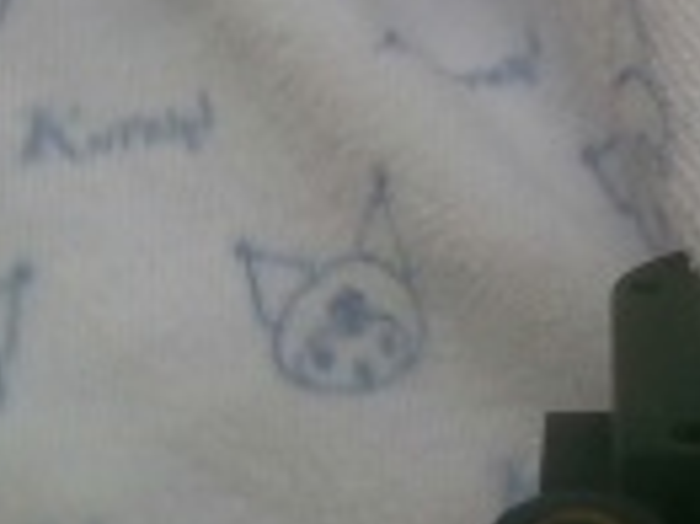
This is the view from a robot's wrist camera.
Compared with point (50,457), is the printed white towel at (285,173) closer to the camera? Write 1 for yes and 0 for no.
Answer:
0
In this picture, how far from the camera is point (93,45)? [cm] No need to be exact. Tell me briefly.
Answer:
Point (93,45) lies at roughly 17 centimeters from the camera.
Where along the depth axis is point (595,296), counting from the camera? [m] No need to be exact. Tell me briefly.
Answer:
In this image, the depth of point (595,296) is roughly 0.14 meters.
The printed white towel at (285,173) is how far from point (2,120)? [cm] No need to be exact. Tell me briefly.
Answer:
The real-world distance between point (2,120) and the printed white towel at (285,173) is approximately 4 centimeters.
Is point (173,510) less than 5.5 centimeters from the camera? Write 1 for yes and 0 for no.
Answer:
0
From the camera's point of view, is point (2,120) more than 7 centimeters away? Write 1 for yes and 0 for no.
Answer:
1
